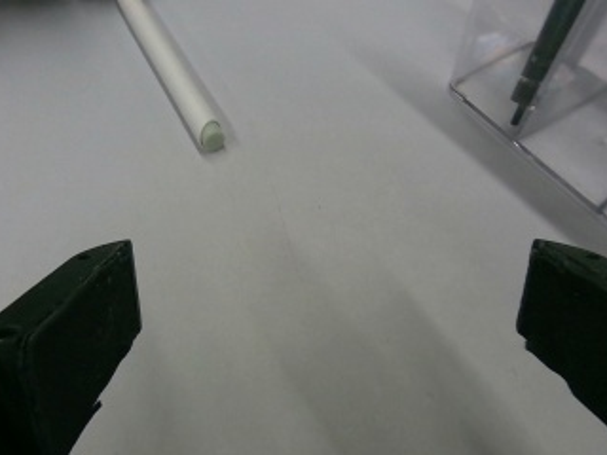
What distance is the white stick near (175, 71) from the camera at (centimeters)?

19.7 cm.

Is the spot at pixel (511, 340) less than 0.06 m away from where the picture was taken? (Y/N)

N.

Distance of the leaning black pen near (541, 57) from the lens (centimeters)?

15.5 cm.

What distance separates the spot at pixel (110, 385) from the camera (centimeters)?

13.4 cm.

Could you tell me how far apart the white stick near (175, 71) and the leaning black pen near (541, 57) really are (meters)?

0.157 m.

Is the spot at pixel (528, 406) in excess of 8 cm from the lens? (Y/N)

Y.

